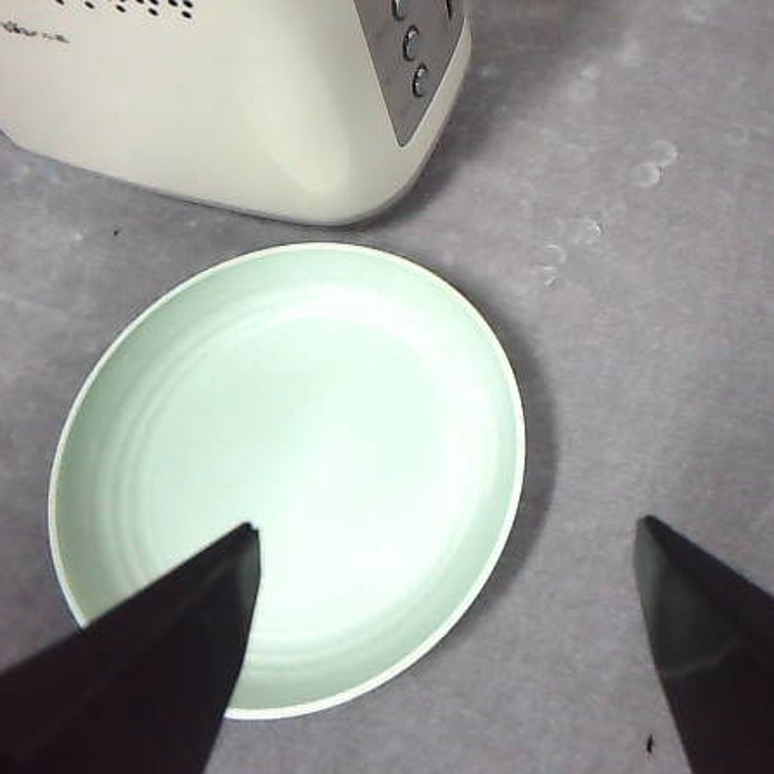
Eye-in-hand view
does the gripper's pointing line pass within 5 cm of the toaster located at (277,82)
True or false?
False.
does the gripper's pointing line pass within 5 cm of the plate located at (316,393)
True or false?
False.
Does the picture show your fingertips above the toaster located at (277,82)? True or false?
False.
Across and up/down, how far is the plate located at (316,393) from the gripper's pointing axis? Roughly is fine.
Left: 6 cm; down: 7 cm.
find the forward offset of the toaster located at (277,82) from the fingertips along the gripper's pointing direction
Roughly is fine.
20 cm.
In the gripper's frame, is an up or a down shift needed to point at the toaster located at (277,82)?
Up.
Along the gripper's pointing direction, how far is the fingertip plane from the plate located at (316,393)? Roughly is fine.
22 cm.
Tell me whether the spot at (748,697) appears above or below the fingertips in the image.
Below.
